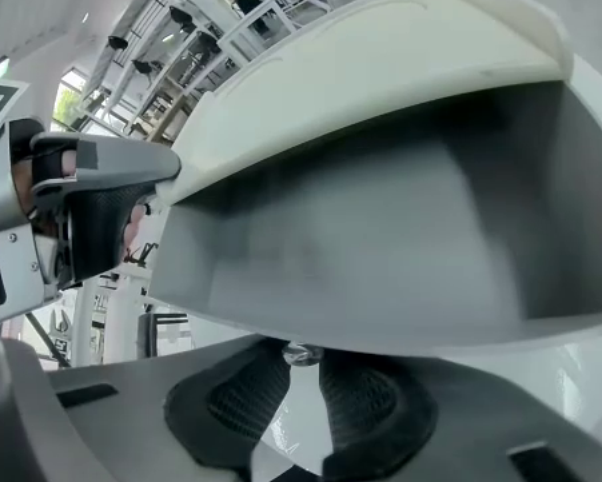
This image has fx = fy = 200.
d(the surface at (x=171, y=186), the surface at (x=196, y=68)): 3.73 m
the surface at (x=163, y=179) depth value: 0.14 m
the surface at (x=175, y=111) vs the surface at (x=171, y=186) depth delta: 1.53 m
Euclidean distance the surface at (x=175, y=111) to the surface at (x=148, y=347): 2.13 m
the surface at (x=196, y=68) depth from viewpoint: 2.32 m
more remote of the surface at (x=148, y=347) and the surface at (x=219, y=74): the surface at (x=219, y=74)
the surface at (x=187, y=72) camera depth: 2.33 m
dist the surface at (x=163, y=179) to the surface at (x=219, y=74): 3.71 m
